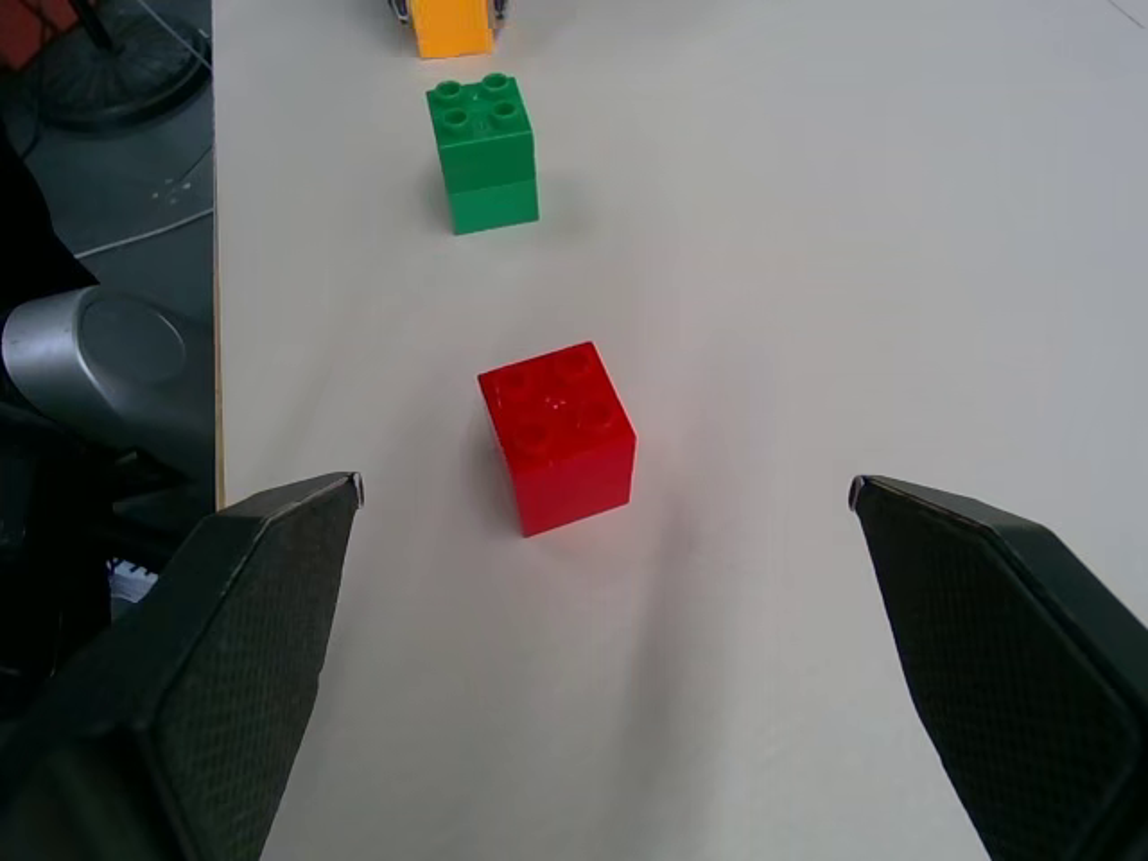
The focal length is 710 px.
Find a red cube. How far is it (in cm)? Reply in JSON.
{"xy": [567, 440], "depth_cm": 16.5}
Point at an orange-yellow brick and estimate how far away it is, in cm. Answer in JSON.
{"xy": [452, 27], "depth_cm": 30.1}
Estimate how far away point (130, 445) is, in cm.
38.2
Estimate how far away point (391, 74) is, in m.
0.310
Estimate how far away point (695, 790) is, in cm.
15.7
